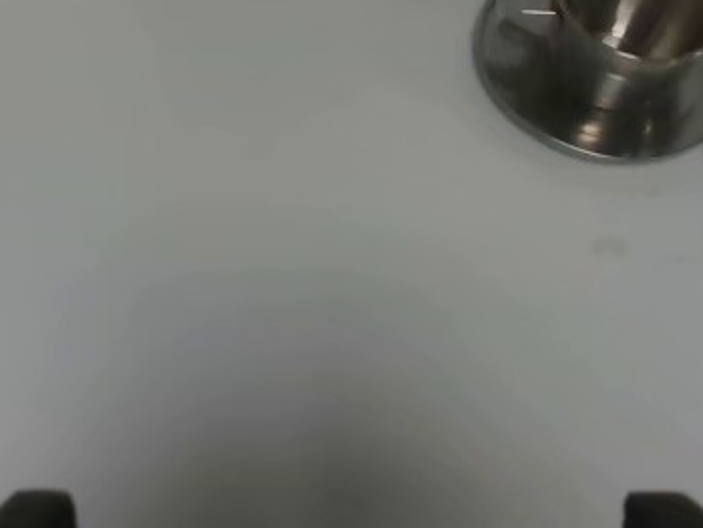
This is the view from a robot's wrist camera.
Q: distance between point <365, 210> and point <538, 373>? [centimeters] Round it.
8 cm.
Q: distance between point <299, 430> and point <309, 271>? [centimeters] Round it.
6 cm.
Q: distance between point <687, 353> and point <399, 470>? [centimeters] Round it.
10 cm.
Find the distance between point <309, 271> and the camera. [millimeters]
396 mm.
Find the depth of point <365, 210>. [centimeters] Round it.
41 cm.
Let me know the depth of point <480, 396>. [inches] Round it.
15 in.
